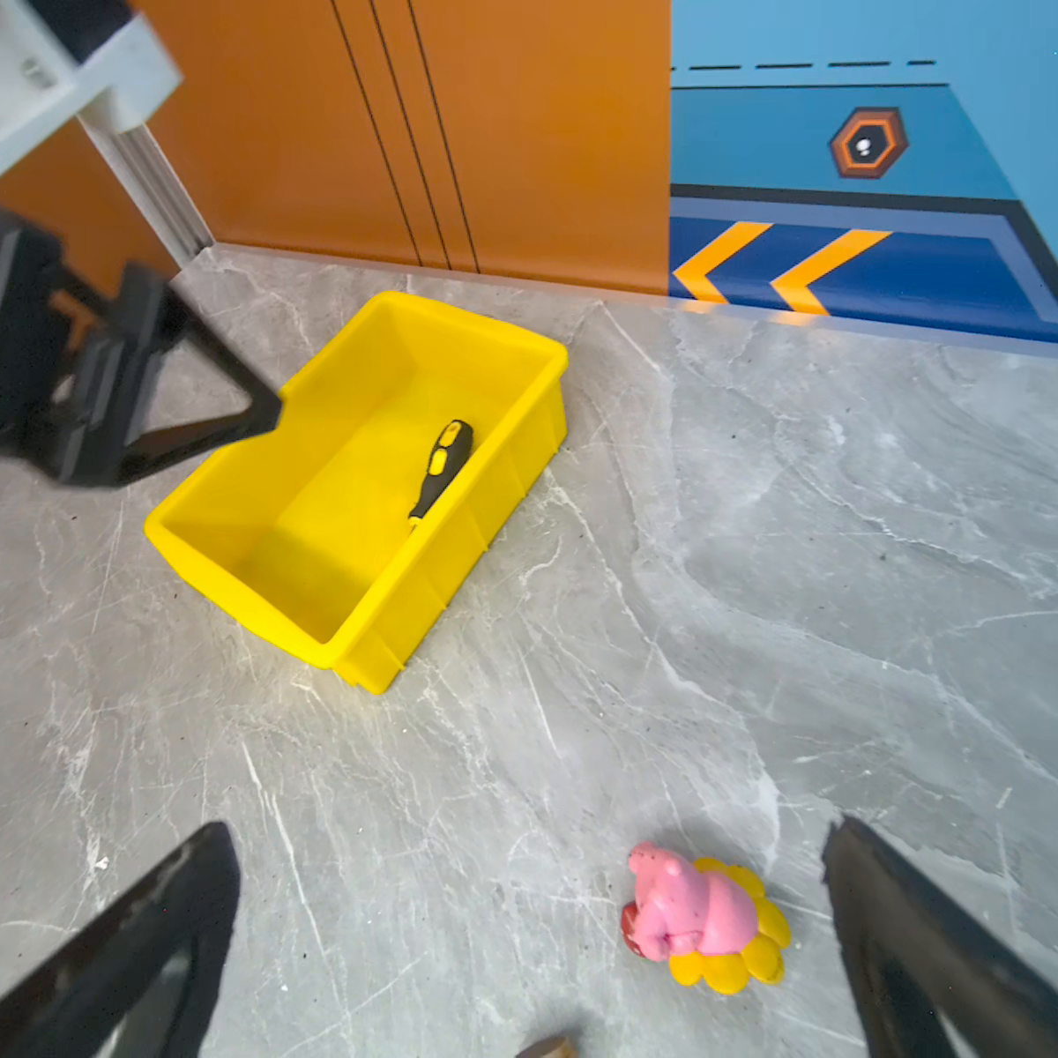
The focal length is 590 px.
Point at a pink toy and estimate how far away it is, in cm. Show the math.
Pixel: (694, 912)
Endpoints: (635, 895), (749, 943)
Span in the image = √((749 - 635)² + (943 - 895)²) = 124 px
Actual span ≈ 4.8 cm
Depth = focal length × actual span / span in the image = 590 × 4.8 / 124 = 22.8 cm
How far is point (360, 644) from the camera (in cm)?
32.7
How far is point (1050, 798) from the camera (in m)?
0.27
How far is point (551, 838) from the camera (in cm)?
30.4
